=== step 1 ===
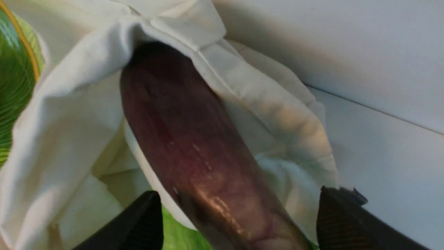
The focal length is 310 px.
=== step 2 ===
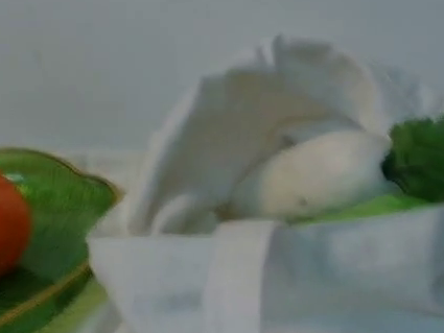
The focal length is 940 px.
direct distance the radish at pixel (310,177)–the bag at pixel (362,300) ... 0.102m
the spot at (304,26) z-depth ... 0.564m
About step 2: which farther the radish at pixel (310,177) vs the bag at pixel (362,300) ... the radish
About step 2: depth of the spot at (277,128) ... 0.513m
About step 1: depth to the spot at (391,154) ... 0.272m
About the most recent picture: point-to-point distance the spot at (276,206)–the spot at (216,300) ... 0.153m
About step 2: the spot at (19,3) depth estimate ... 0.601m
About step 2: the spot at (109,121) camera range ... 0.624m
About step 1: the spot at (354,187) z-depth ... 0.263m
